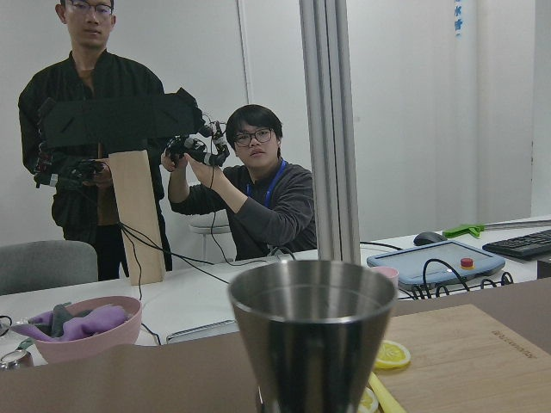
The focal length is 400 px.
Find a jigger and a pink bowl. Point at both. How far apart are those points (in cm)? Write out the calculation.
Jigger: at (306, 367), depth ≈ 9.7 cm
Pink bowl: at (125, 333), depth ≈ 72.4 cm
Gap across the image ≈ 33.7 cm
Depth gap = 72.4 - 9.7 = 62.7 cm
Straight-line distance = sqrt(gap across the image^2 + depth gap^2) = sqrt(33.7^2 + 62.7^2) = 71.2 cm
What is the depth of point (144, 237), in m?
1.167
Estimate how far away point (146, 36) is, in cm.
225.1
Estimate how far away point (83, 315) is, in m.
0.780
